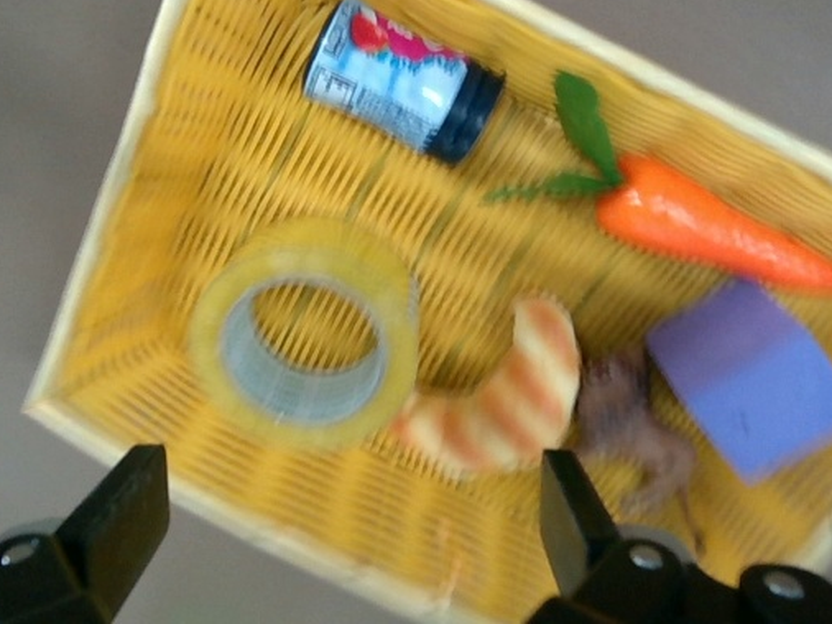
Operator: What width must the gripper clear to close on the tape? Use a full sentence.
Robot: The physical width of the tape comes out to 0.108 m.
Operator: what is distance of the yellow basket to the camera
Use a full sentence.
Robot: Measured from the camera, the yellow basket is 0.331 m away.
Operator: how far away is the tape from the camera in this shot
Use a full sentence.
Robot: The tape has a depth from the camera of 0.333 m.
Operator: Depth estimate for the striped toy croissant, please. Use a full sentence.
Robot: Measured from the camera, the striped toy croissant is 0.337 m away.
